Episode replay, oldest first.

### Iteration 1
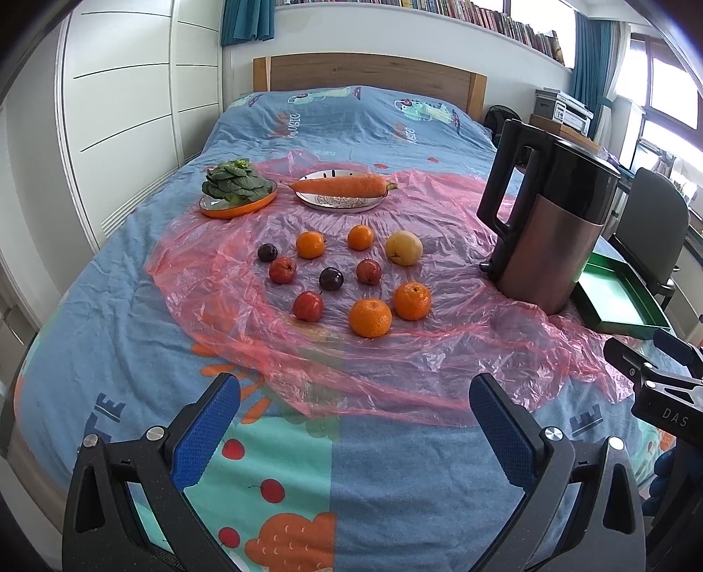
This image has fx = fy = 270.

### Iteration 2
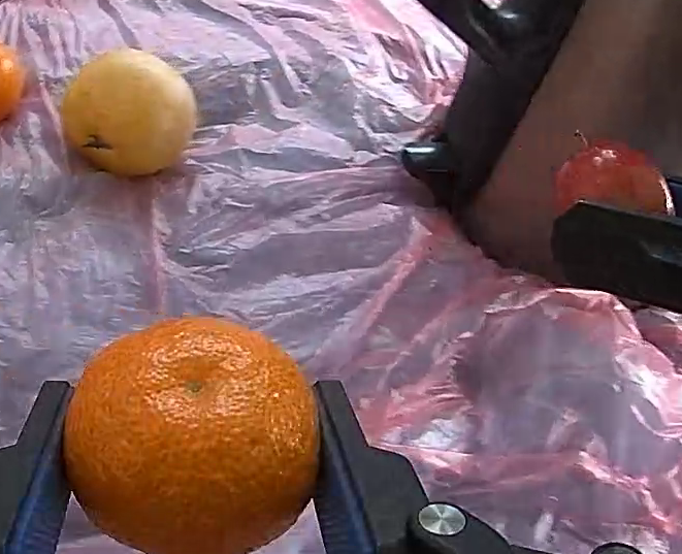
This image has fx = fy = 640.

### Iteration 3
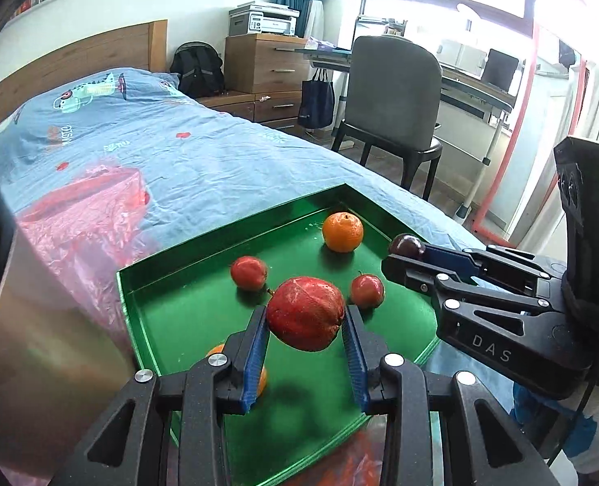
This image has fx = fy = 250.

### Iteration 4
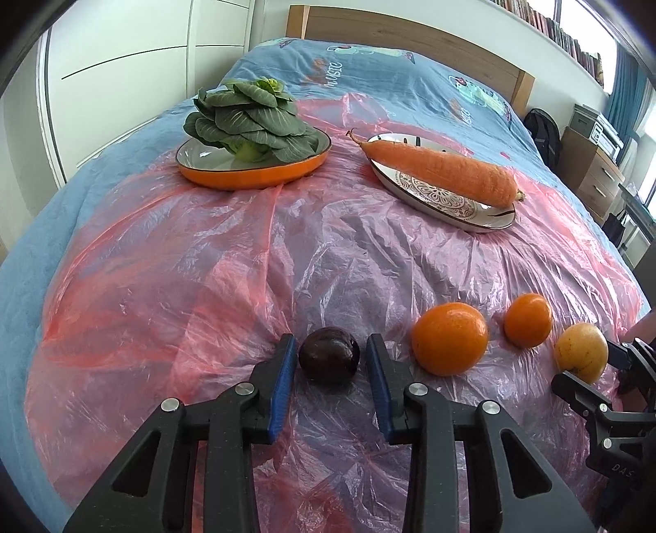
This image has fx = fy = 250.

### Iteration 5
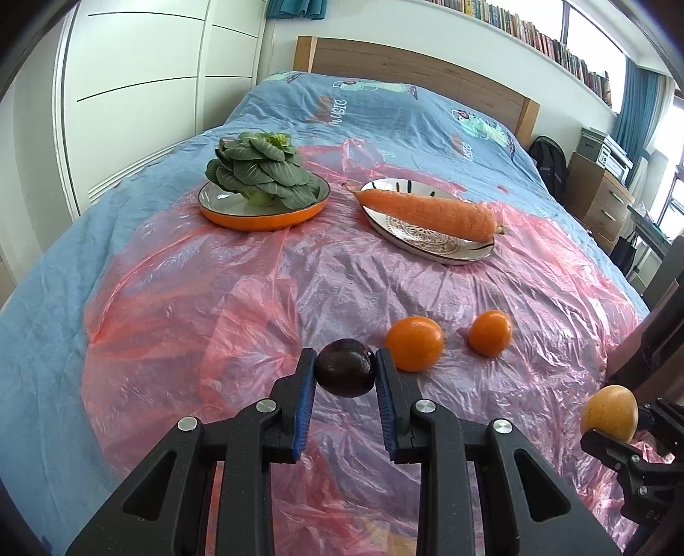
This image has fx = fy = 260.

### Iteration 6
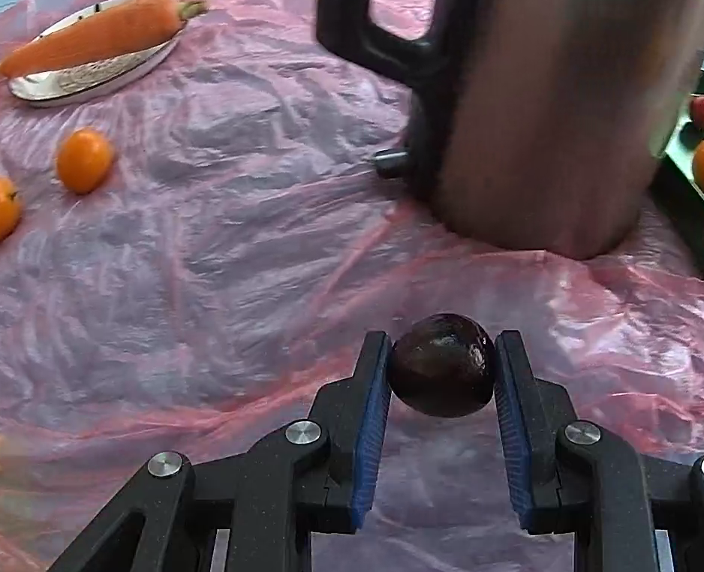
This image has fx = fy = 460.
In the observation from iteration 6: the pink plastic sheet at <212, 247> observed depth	22.6 cm
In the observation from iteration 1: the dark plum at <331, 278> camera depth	32.6 cm
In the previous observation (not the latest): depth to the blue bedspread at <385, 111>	81.8 cm
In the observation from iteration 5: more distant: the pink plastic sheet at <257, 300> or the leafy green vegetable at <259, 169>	the leafy green vegetable
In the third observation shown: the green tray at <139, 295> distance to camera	21.1 cm
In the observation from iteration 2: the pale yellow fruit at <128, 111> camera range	21.3 cm
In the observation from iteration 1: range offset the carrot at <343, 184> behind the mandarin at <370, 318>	21.3 cm
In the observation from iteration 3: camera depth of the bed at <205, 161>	42.3 cm
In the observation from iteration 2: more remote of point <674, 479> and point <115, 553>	point <674, 479>
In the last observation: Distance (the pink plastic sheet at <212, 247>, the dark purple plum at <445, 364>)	15.7 cm
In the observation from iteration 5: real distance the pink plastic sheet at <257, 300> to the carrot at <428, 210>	21.8 cm
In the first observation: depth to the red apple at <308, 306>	29.0 cm
